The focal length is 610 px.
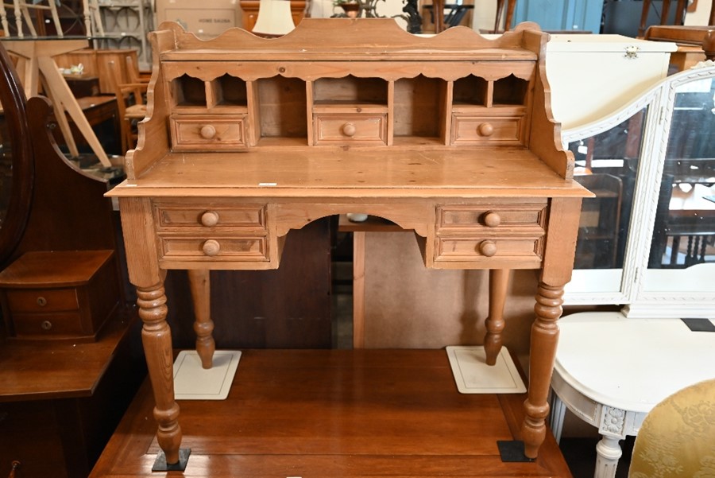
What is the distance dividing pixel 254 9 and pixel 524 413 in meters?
6.74

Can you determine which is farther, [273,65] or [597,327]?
[597,327]

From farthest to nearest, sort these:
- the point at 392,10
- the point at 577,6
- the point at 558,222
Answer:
the point at 392,10, the point at 577,6, the point at 558,222

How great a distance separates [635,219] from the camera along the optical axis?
1857mm

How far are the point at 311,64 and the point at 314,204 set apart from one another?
423mm

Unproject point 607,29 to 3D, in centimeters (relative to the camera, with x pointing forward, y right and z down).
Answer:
(561, 230, -192)

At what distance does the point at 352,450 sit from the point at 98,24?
749 centimetres

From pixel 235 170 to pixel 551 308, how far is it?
0.84 m

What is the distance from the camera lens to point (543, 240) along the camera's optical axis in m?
1.42

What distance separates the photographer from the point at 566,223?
1.40m

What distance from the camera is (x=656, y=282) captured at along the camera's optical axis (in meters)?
1.93

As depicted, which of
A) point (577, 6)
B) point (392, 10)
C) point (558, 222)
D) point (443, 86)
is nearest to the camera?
point (558, 222)

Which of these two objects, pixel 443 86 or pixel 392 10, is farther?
pixel 392 10

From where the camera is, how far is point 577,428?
2166 mm

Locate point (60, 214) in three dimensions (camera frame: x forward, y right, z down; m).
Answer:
(1.86, -0.90, -0.08)

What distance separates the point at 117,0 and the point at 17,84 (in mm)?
7587

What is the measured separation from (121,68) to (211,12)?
5.01ft

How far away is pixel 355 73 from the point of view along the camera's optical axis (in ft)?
5.22

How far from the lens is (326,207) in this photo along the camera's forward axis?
1.38 meters

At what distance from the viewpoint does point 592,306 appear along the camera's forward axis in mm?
2061

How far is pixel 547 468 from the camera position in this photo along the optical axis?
160 centimetres

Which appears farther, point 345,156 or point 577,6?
point 577,6

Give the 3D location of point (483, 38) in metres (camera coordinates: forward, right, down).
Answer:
(1.66, 0.34, -0.54)
